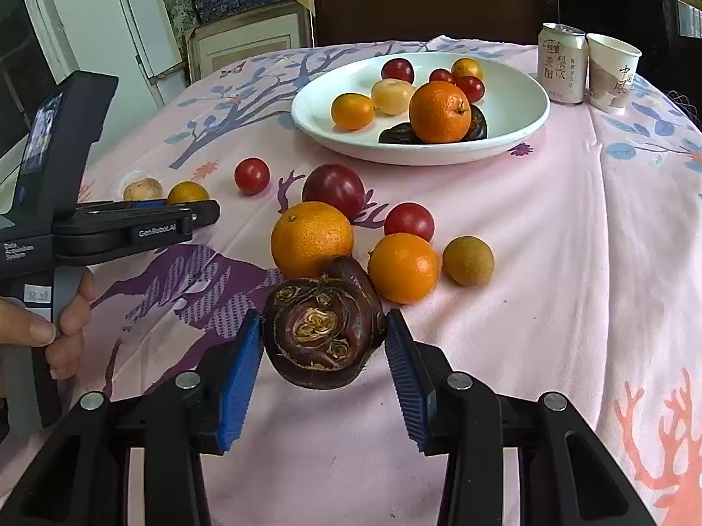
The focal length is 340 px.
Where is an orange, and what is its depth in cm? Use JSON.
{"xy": [440, 112], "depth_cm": 19.4}
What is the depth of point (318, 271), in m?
0.173
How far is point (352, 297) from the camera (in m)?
0.113
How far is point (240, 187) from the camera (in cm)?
26.4
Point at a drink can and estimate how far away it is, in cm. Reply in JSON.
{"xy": [562, 63], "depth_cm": 26.2}
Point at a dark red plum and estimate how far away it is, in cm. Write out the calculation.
Position in the image: (334, 190)
Opposite edges: (308, 176), (365, 201)
Apparent span = sqrt((365 - 308)**2 + (201 - 176)**2) = 62 px
Real span ~ 4.0 cm
Distance = focal length * real span / apparent span = 340 * 4.0 / 62 = 21.9 cm
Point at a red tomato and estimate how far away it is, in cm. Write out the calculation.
Position in the image: (409, 222)
Opposite edges: (386, 217), (435, 224)
Apparent span = sqrt((435 - 386)**2 + (224 - 217)**2) = 49 px
Real span ~ 2.9 cm
Distance = focal length * real span / apparent span = 340 * 2.9 / 49 = 20.1 cm
